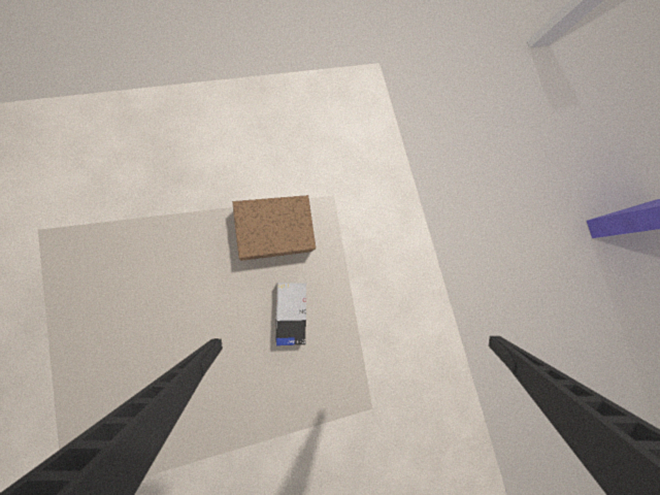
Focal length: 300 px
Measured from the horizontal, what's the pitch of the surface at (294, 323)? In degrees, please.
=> around 0 deg
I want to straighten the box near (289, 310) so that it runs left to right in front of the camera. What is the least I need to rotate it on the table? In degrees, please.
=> around 90 deg
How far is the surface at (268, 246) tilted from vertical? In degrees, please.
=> around 90 deg
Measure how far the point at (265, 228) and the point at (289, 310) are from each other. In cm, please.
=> around 7 cm
